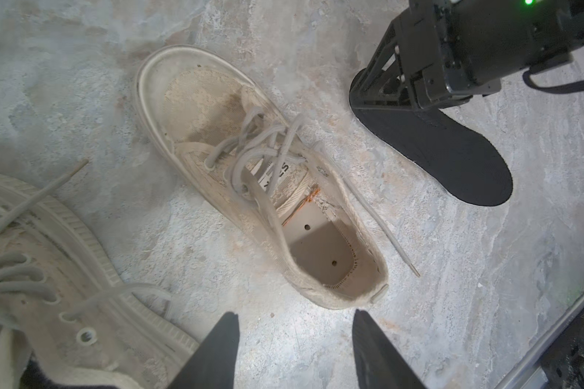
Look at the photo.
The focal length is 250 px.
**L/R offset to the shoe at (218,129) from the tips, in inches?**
Left: 2.5 in.

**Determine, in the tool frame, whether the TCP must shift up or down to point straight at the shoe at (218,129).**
Up.

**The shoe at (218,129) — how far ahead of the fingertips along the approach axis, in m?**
0.132 m.

